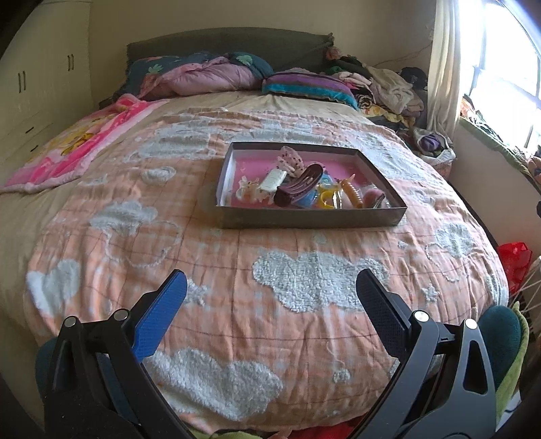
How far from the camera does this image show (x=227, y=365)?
0.166 m

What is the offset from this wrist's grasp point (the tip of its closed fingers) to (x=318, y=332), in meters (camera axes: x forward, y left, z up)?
(0.063, -0.052, -0.091)

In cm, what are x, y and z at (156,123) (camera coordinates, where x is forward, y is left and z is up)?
(64.5, 42.8, 34.5)

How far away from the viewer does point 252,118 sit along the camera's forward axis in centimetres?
66.9

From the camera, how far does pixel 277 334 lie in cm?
19.1

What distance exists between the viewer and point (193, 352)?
17.0 centimetres

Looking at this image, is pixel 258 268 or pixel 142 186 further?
pixel 142 186

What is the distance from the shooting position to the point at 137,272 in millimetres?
222

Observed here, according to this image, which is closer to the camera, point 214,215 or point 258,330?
point 258,330

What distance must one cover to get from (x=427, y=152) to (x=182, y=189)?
163.8 centimetres

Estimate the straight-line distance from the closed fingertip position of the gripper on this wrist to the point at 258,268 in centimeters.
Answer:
12.0

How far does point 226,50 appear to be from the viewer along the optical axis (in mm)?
1531

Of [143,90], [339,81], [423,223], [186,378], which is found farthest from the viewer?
[339,81]

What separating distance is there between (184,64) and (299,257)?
137.4 cm

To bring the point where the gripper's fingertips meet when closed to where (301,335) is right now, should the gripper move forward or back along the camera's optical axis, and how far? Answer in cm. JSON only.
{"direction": "forward", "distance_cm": 6.1}

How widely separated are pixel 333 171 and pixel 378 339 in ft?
1.136

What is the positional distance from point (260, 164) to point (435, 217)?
1.324 feet

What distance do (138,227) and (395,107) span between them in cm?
192.1

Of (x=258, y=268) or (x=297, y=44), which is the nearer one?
(x=258, y=268)

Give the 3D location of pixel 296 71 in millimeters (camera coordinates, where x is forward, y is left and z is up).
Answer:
(1167, -181, 979)

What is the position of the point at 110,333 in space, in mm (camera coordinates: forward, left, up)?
(50, 59, -44)

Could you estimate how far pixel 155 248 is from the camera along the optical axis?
0.819 feet

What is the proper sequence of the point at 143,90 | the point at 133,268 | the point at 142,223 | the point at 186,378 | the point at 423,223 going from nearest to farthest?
the point at 186,378, the point at 133,268, the point at 142,223, the point at 423,223, the point at 143,90

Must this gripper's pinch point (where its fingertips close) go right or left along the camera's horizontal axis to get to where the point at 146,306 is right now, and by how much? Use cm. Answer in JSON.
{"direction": "left", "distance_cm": 5.2}

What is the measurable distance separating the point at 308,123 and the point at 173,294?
2.439 feet

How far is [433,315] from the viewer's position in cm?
19.7

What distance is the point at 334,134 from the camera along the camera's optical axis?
0.646m
